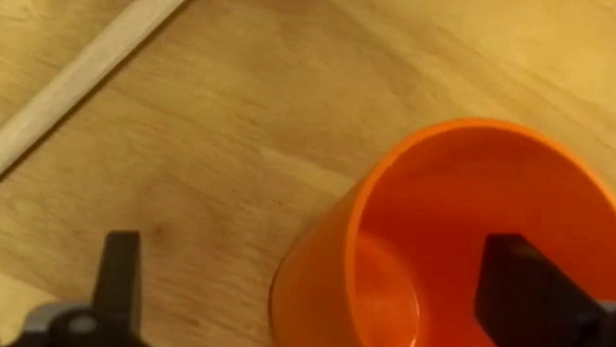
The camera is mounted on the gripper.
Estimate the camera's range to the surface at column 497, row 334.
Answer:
163 mm
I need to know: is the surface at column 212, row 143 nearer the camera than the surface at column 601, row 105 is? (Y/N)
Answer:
Y
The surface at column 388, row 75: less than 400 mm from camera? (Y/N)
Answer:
Y
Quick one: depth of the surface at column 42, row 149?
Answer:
227 mm
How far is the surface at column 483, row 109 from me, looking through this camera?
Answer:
295 mm
